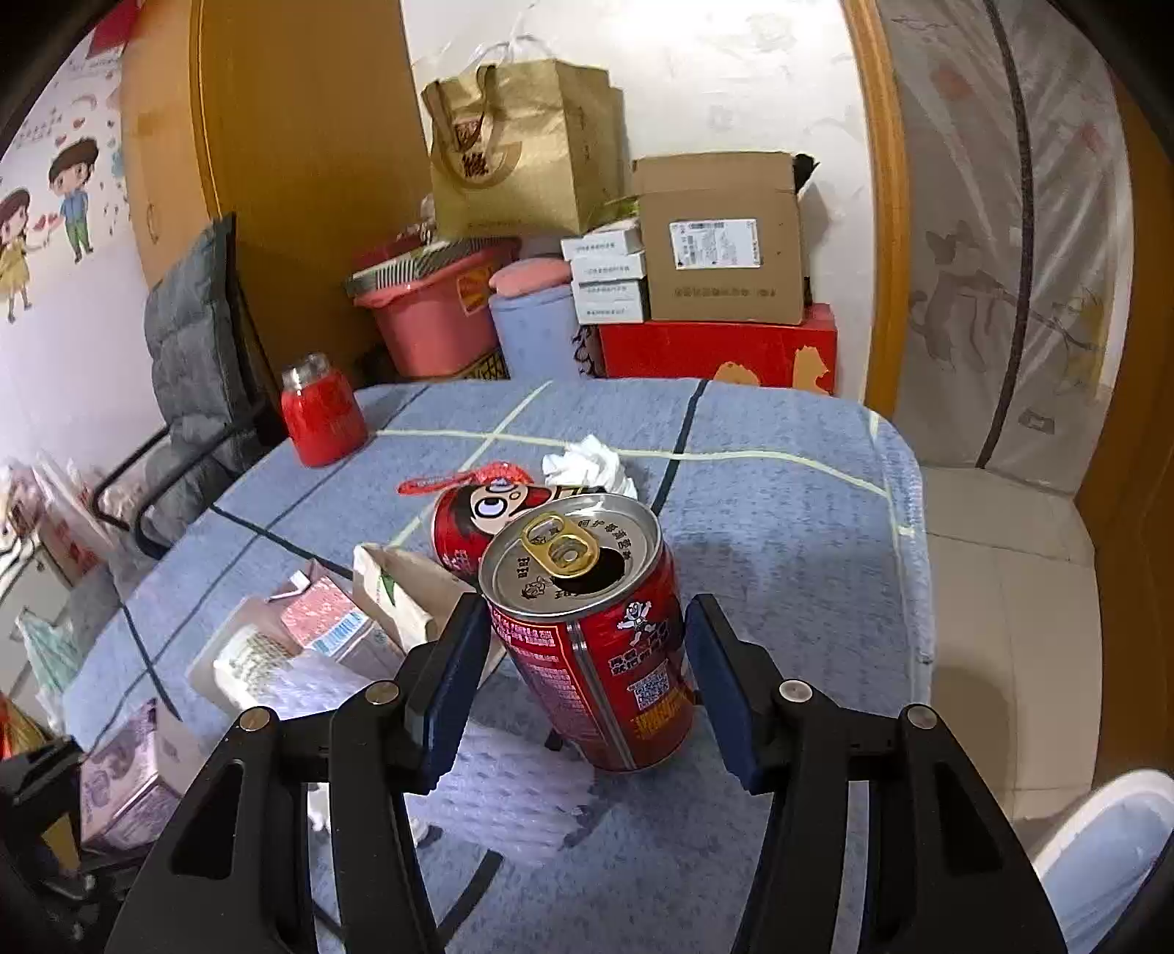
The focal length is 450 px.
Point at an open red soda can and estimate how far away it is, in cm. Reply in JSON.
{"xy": [599, 632], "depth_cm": 9.8}
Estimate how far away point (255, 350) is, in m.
0.611
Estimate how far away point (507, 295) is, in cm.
76.2
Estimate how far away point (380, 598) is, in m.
0.186
